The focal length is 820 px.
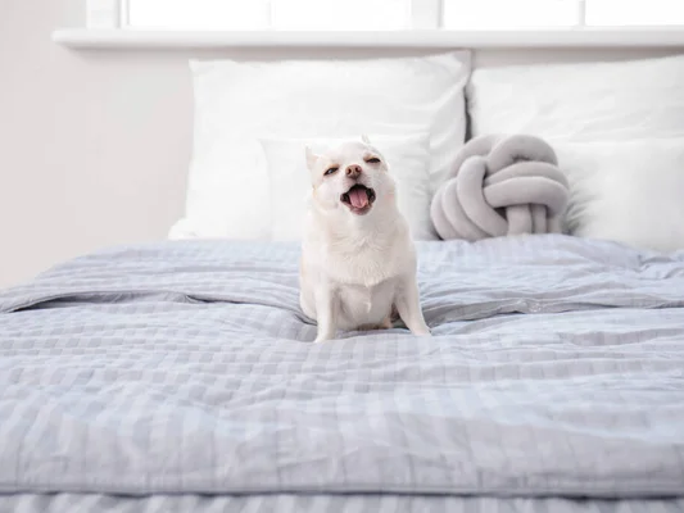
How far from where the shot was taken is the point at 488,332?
115 centimetres

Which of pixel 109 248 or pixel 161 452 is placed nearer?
pixel 161 452

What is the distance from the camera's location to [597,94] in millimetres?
2290

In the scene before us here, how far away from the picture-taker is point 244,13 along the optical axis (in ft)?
8.93

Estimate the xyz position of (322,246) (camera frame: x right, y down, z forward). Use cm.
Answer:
(-3, -1, 124)

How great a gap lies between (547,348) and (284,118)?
1.42m

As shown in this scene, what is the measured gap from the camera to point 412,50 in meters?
2.58

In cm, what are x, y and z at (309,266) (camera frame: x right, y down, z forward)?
(-5, 1, 126)

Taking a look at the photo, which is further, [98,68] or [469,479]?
[98,68]

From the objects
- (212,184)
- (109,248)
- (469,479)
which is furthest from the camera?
(212,184)

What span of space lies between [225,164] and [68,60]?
80 centimetres

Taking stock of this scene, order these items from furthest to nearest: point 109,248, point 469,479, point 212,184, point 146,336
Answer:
point 212,184, point 109,248, point 146,336, point 469,479

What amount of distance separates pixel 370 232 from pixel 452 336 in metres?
0.21

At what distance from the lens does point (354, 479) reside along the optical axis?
0.66 metres

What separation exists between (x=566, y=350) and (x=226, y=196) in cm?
134

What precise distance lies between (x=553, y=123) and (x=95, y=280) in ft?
4.49

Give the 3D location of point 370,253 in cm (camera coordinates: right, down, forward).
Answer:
(4, 0, 123)

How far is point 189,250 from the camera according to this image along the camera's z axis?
69.1 inches

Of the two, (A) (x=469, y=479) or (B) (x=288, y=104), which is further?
(B) (x=288, y=104)

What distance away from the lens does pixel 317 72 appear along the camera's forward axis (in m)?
2.36

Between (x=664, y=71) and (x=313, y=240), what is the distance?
1.49 meters

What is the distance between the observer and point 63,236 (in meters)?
2.73

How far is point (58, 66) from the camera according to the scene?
2665 millimetres
